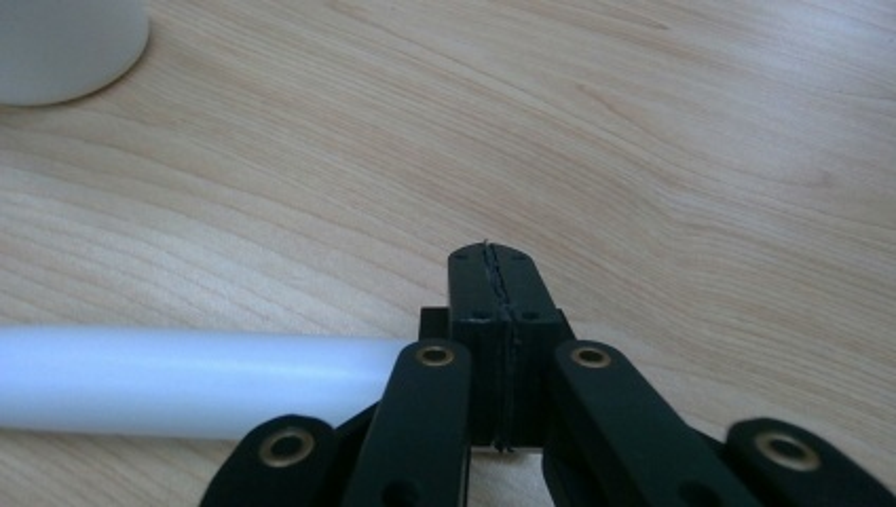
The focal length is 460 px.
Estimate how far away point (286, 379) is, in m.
0.089
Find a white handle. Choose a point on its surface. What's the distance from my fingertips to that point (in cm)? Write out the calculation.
Where the fingertips would meet: at (483, 279), depth ≈ 11.2 cm
White handle: at (191, 385), depth ≈ 10.3 cm
Ahead = object depth - fingertip depth = 10.3 - 11.2 = -0.9 cm
Right of the fingertips ≈ -6.7 cm
Down from the fingertips ≈ 2.4 cm
Straight-line distance = √(ahead² + right² + down²) = √((-0.9)² + (-6.7)² + 2.4²) = 7.2 cm
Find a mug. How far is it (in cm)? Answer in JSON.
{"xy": [72, 41], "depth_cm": 15.4}
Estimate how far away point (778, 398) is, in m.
0.125
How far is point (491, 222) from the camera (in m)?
0.149
